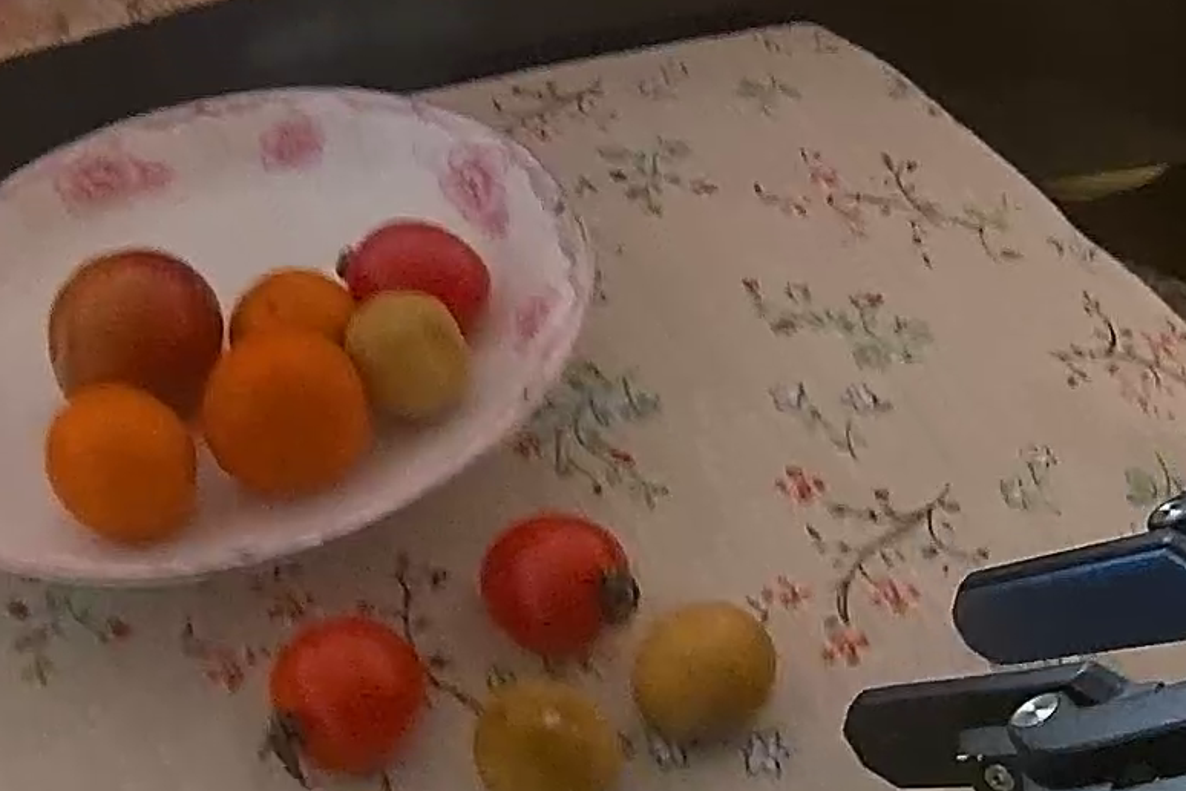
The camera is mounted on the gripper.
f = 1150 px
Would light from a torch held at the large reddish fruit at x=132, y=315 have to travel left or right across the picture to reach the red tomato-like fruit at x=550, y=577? Right.
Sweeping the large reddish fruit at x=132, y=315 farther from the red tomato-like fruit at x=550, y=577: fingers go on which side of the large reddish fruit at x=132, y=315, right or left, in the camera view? Right.
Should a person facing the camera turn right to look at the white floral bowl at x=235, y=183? Yes.
